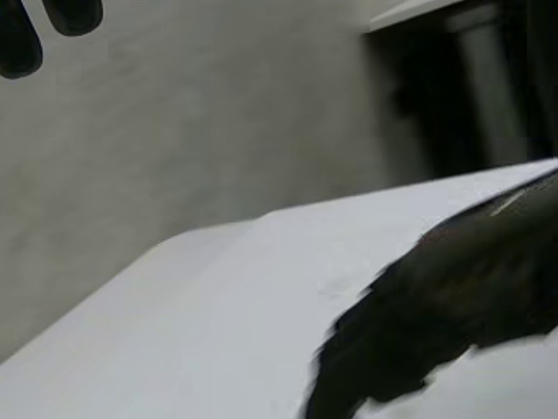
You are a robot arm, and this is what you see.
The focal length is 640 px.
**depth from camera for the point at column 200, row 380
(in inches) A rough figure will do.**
~19 inches

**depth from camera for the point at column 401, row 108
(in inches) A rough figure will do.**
~74 inches

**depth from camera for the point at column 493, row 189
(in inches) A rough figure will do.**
~26 inches

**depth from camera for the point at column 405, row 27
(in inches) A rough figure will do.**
~71 inches

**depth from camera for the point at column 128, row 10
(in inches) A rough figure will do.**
~38 inches

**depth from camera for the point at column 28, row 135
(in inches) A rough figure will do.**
~31 inches

